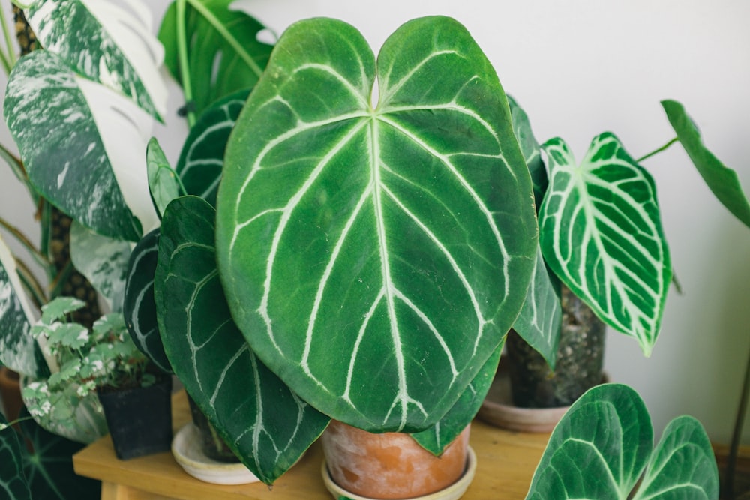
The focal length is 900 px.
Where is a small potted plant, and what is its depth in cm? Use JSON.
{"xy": [103, 379], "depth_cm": 90.4}
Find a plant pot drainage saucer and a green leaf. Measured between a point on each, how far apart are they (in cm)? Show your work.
Plant pot drainage saucer: at (514, 414), depth ≈ 91.5 cm
Green leaf: at (376, 221), depth ≈ 67.2 cm
Gap across the image ≈ 23.5 cm
Depth gap = 91.5 - 67.2 = 24.3 cm
Distance = sqrt(gap across the image^2 + depth gap^2) = sqrt(23.5^2 + 24.3^2) = 33.8 cm
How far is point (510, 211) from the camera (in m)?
0.671
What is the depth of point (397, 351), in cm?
66.4
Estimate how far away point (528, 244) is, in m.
0.669
